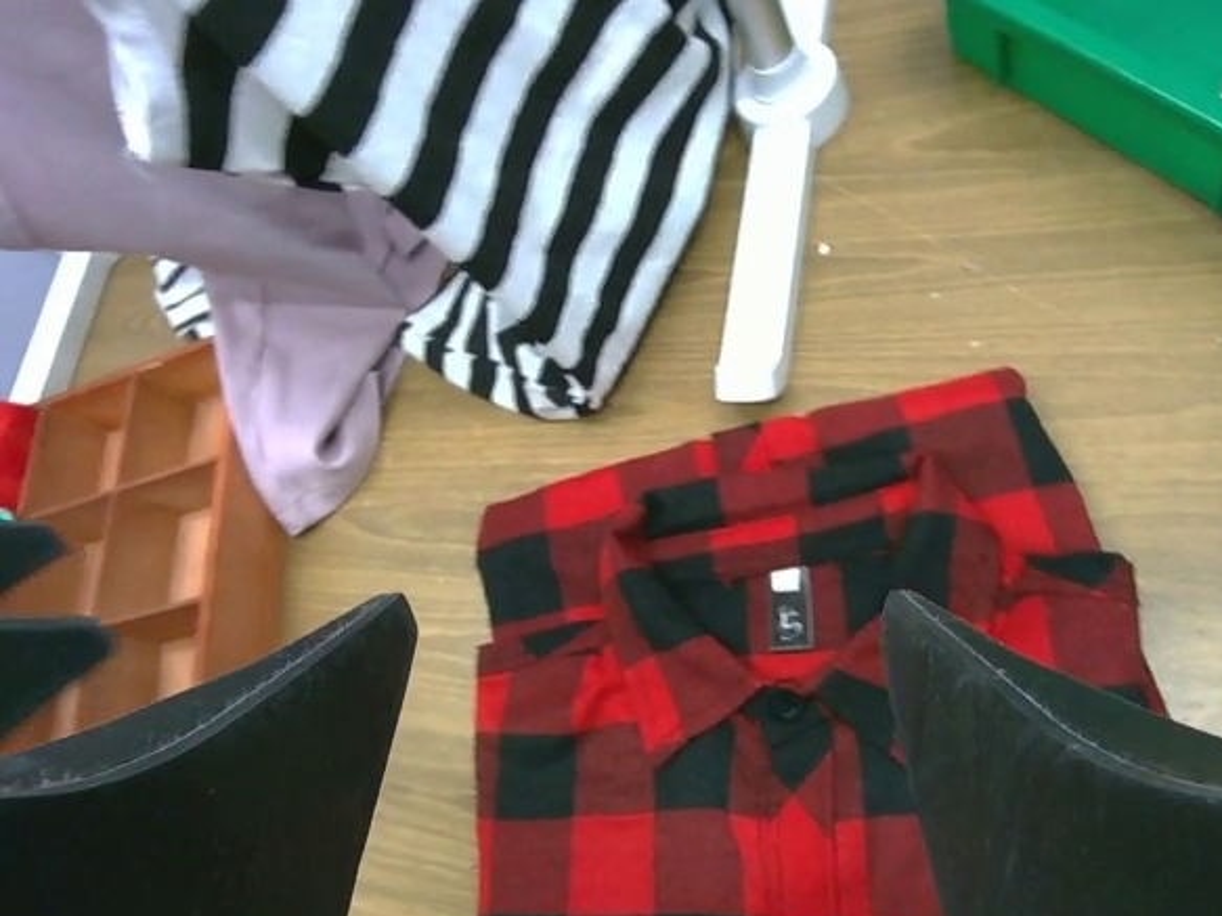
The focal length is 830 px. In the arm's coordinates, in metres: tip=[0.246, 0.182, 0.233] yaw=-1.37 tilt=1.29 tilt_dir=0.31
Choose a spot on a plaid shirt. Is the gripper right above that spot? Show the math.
Plaid shirt: at (696, 801)
Going straight down, the gripper lands at: (844, 739)
Gap right in the image ≈ -0.059 m
Gap up in the image ≈ -0.021 m
Image right, in the arm's axes = (cos(yaw), sin(yaw)) = (cos(-1.37), sin(-1.37)) = (0.199, -0.980)
Image up, in the arm's axes = (-sin(yaw), cos(yaw)) = (0.980, 0.199)
Move = gap right · image right + gap up · image up = -0.059 · (0.199, -0.980) + (-0.021) · (0.980, 0.199) = (-0.032, 0.054) m
Goal = tip + move = (0.246, 0.182) + (-0.032, 0.054) = (0.214, 0.236) m
Length of the move = √((-0.032)² + 0.054²) = 0.063 m
Lined up (within 0.02 m)? 0.063 ≥ 0.02, so no
